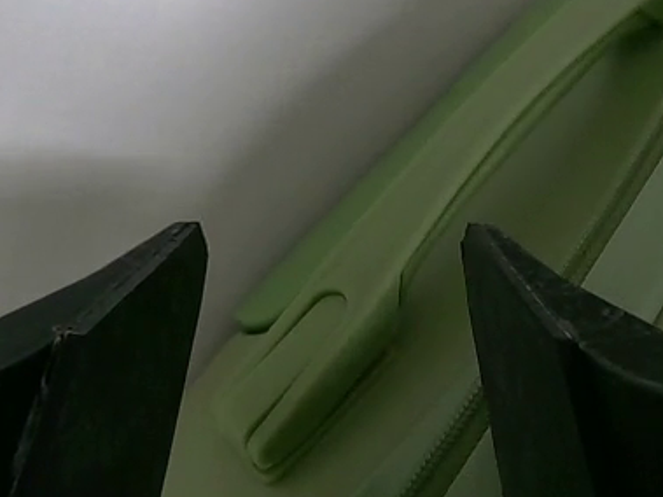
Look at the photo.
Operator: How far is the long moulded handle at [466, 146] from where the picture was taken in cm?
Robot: 20.6 cm
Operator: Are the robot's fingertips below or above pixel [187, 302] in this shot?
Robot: above
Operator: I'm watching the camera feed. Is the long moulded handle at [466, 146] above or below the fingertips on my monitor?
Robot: above
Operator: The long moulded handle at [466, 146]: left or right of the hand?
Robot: right
